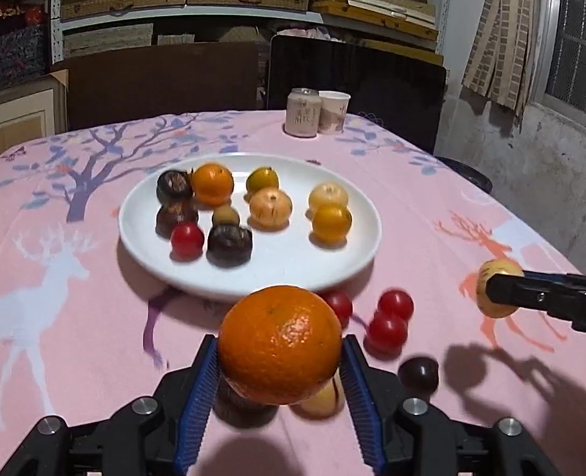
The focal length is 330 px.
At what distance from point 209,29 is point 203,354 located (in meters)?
1.533

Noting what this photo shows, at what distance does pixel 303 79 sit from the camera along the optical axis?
133.2 centimetres

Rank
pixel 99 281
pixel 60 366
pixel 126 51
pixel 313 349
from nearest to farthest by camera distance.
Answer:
pixel 313 349 → pixel 60 366 → pixel 99 281 → pixel 126 51

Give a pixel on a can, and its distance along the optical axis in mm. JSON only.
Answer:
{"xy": [303, 112], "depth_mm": 596}

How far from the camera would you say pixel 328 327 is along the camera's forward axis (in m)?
0.110

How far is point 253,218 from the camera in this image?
349mm

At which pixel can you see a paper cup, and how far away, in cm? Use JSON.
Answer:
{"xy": [333, 111], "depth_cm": 62.8}

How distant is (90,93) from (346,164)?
1.178 m

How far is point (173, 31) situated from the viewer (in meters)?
1.168

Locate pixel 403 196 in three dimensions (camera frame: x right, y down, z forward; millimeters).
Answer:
(161, -62, 462)

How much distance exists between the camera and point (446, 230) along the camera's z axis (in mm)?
398

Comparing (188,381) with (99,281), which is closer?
(188,381)

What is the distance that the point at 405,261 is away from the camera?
331mm

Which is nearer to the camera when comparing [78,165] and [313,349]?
[313,349]

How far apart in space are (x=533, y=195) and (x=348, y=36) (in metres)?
1.201

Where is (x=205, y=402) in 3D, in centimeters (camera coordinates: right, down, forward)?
(-2.6, 4.8, 8.6)

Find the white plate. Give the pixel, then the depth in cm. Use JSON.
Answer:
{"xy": [284, 269], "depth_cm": 28.9}

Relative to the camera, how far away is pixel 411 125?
1664 mm

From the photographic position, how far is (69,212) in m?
0.330

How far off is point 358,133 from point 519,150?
1.176m

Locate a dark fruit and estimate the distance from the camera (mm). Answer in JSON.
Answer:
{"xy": [419, 374], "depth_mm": 190}
